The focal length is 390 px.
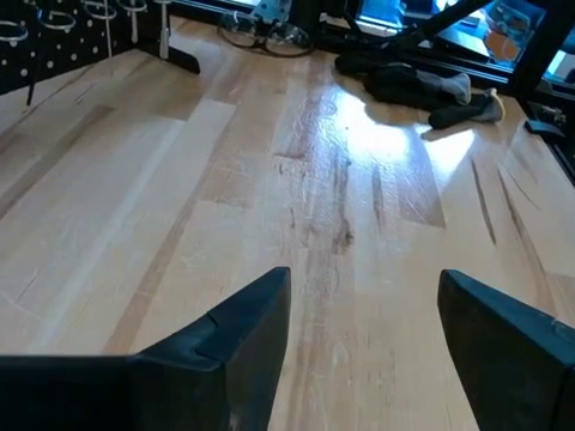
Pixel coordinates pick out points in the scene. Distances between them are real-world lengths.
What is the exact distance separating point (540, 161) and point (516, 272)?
0.753ft

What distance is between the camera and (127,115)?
0.394 meters

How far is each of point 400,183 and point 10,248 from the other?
1.053ft

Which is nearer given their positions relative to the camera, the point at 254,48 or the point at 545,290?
the point at 545,290

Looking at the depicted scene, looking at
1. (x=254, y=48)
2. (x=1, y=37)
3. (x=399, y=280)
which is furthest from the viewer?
(x=254, y=48)

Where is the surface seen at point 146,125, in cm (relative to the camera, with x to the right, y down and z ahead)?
(-13.5, -8.8, 38.8)

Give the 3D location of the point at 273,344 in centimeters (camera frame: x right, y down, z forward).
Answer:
(-0.3, 2.9, 8.7)

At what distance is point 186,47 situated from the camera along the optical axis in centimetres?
53.0

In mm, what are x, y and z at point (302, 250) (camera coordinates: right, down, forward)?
(12, 27, 299)

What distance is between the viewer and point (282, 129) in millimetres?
420

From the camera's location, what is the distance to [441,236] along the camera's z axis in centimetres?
33.5

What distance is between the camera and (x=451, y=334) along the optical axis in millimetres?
91

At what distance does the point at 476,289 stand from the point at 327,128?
1.220ft

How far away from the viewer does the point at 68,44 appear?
14.71 inches

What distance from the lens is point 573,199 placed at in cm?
41.5

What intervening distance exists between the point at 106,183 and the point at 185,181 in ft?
0.197

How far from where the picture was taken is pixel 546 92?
0.597 m

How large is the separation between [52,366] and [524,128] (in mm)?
624

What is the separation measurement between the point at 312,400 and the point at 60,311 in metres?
0.156

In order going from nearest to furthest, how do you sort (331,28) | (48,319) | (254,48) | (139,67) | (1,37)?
(48,319)
(1,37)
(139,67)
(254,48)
(331,28)

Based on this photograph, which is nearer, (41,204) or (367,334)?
(367,334)

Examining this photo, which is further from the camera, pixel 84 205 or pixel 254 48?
pixel 254 48

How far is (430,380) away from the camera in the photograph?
0.237 meters
